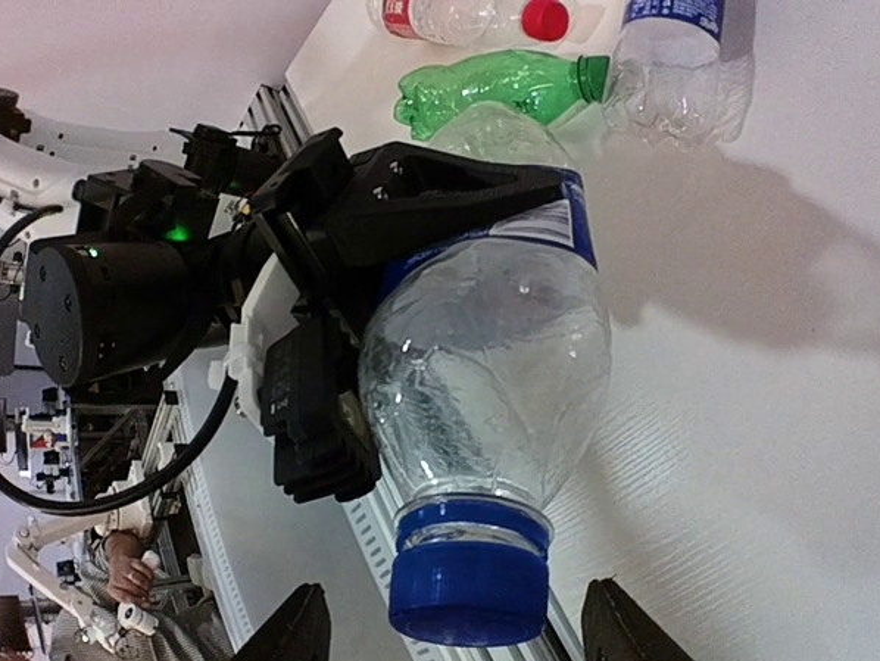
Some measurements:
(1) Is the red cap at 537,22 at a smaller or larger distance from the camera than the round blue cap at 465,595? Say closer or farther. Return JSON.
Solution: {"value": "farther"}
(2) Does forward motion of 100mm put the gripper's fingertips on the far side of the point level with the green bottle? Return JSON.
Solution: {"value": false}
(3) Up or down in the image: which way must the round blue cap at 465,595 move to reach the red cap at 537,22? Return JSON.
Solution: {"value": "up"}
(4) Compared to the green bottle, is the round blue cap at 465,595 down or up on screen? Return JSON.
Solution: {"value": "down"}
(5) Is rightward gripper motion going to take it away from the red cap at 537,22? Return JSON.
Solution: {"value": false}
